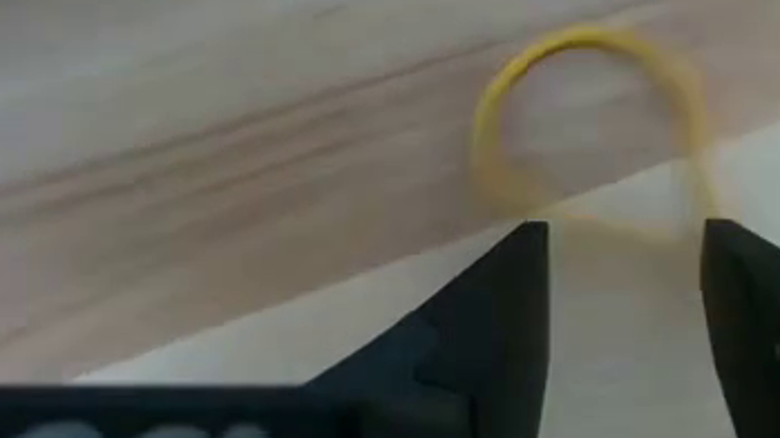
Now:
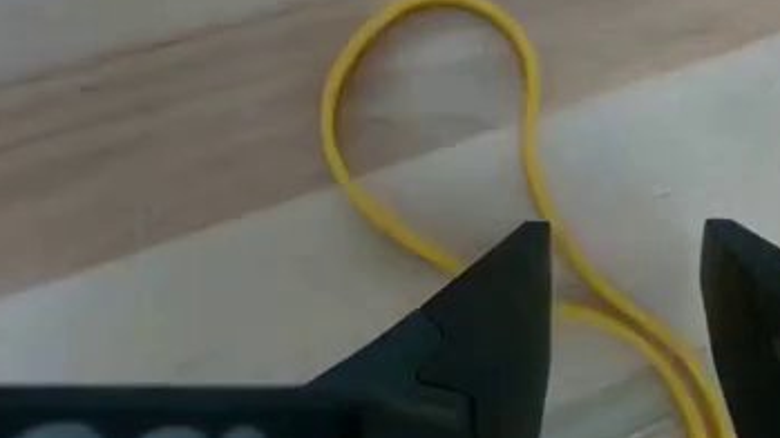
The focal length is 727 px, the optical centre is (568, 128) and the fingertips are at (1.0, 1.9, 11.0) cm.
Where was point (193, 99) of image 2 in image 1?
[369, 140]
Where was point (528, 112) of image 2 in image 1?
[691, 145]
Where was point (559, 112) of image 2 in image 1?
[722, 145]
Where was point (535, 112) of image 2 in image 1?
[699, 145]
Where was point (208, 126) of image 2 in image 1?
[382, 165]
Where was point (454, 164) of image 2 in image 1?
[609, 202]
